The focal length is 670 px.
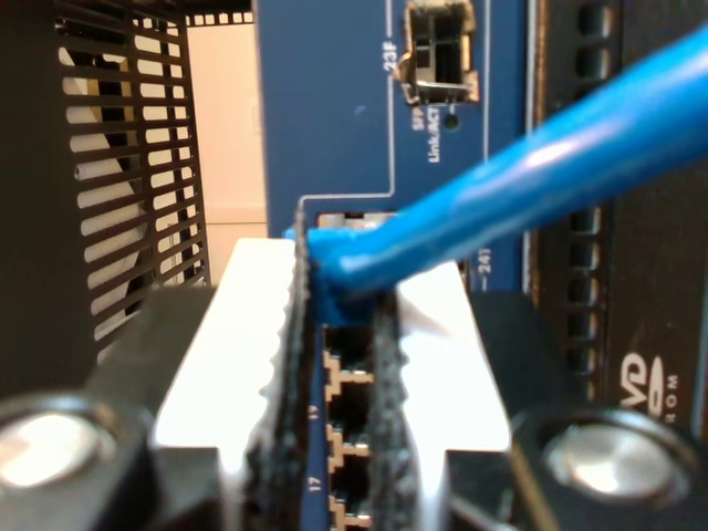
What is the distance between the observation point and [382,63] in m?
0.116

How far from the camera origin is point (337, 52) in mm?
116

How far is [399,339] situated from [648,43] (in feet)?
0.201

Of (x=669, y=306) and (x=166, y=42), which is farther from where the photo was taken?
(x=166, y=42)

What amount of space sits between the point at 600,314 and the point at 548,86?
1.47 inches

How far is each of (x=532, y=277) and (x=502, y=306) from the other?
0.024m

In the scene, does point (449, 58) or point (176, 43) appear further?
point (176, 43)

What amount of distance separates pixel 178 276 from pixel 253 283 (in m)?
0.408

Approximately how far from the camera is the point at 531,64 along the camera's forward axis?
11.0 centimetres

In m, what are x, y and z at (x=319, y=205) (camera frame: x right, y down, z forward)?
(-0.008, -0.010, 0.122)

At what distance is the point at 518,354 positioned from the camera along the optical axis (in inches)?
3.17

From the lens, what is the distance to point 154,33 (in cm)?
45.7

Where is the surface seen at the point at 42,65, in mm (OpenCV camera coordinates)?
(-149, -92, 317)

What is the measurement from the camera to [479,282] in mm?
122

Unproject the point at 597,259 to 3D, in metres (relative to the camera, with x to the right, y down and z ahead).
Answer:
(0.038, -0.001, 0.108)

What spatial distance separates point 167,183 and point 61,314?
0.505ft

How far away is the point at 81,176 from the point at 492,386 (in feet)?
1.062

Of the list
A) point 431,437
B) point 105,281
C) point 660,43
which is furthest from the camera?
point 105,281

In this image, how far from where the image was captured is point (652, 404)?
0.110m

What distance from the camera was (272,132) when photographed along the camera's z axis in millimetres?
120

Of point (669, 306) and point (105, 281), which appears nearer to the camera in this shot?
point (669, 306)

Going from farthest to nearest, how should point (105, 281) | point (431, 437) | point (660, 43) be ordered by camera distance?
1. point (105, 281)
2. point (660, 43)
3. point (431, 437)

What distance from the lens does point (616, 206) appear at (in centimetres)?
10.6
